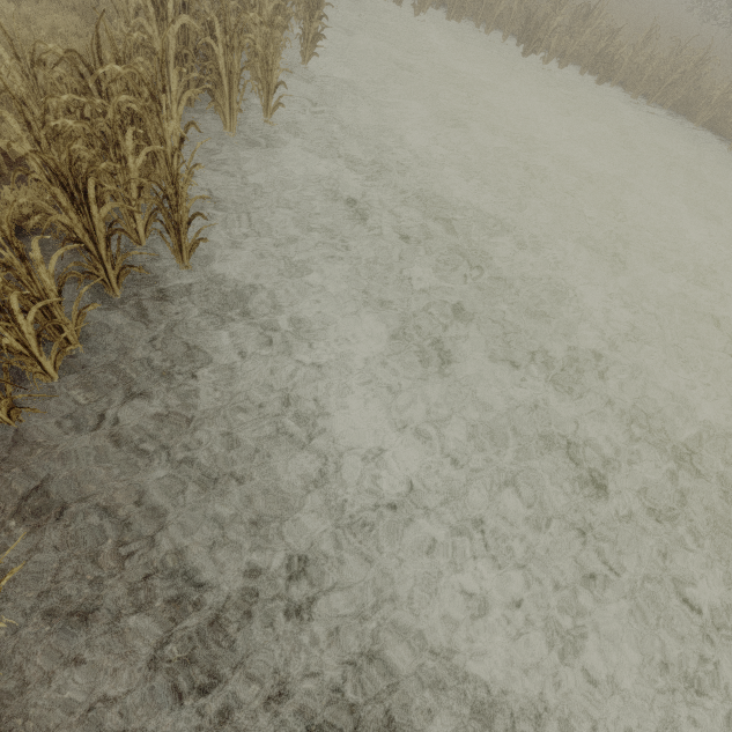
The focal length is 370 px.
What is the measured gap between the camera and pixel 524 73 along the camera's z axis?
43.5 feet

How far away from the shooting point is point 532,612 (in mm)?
3618

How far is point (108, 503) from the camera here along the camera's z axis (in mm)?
3168

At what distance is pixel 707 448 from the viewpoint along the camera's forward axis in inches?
218

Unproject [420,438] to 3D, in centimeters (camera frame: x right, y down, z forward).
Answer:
(63, 85, 433)

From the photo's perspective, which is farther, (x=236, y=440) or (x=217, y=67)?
(x=217, y=67)

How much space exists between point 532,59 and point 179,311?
17108 mm

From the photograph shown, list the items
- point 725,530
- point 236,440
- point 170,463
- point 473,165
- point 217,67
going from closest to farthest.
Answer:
point 170,463
point 236,440
point 725,530
point 217,67
point 473,165

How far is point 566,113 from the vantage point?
40.3ft

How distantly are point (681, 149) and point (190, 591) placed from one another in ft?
60.6

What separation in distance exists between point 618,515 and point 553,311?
3330 mm

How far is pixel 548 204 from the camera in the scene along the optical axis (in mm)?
8557

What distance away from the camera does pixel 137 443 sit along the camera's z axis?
3.48 metres

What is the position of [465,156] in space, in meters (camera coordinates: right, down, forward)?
(2.33, -4.92, 8.67)

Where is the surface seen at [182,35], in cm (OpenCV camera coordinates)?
(-286, -515, 575)

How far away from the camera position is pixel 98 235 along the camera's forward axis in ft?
11.6

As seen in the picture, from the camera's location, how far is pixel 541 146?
10386mm

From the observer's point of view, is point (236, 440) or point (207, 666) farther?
point (236, 440)

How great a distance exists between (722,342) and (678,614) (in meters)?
5.87

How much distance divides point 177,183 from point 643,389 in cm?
704

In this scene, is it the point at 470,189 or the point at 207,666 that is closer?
the point at 207,666

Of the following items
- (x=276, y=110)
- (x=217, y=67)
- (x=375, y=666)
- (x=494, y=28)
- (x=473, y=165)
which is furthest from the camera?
(x=494, y=28)

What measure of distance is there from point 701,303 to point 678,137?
31.9ft
